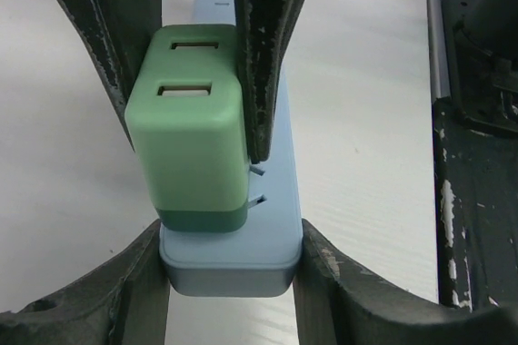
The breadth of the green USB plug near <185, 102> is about 25 millimeters.
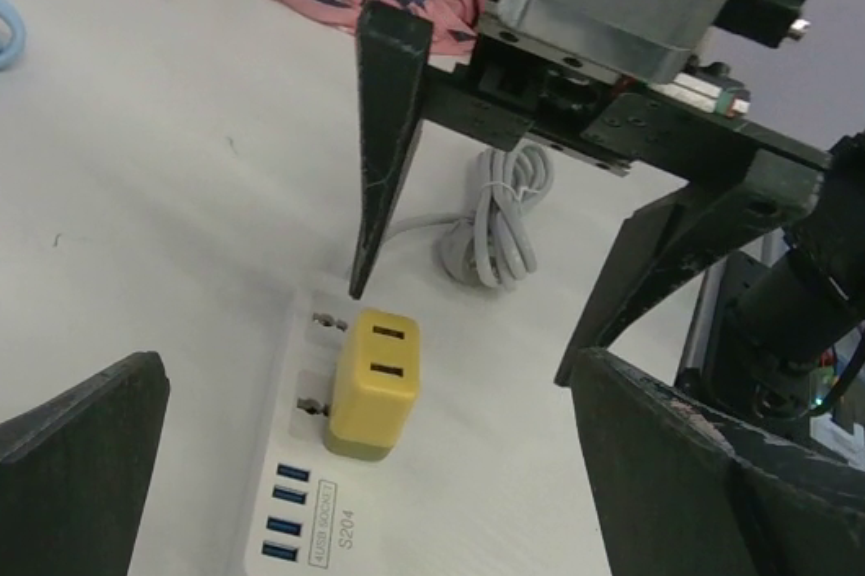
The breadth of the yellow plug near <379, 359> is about 32 millimeters.
